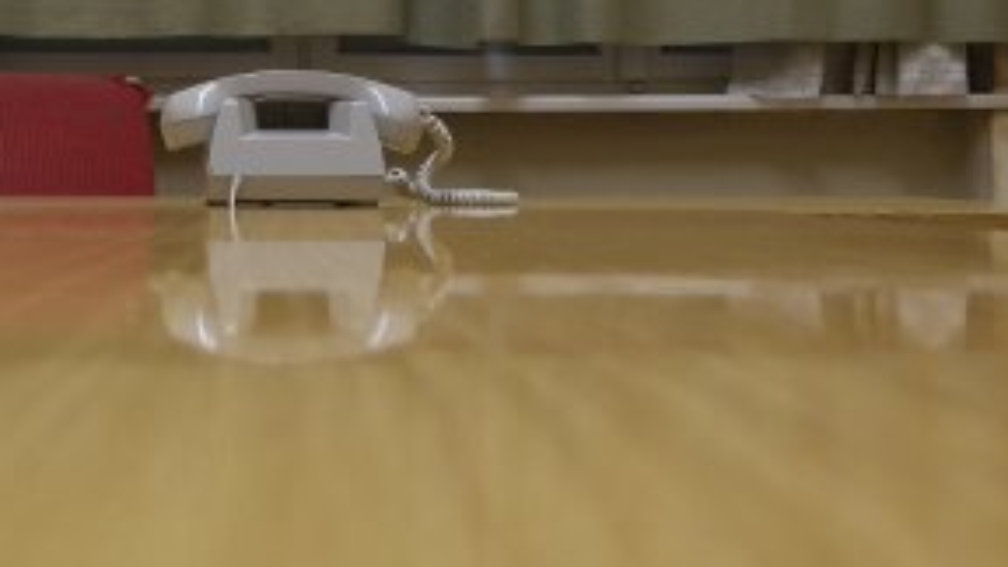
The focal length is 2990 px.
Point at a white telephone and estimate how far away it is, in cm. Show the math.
Pixel: (313, 148)
Edge pixels: (162, 120), (516, 197)
Size in pixels = sqrt((516 - 162)^2 + (197 - 120)^2) = 362 px
Real size ≈ 31.0 cm
Depth = focal length * real size / size in pixels = 2990 * 31.0 / 362 = 256.0 cm
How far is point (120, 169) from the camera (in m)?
3.628
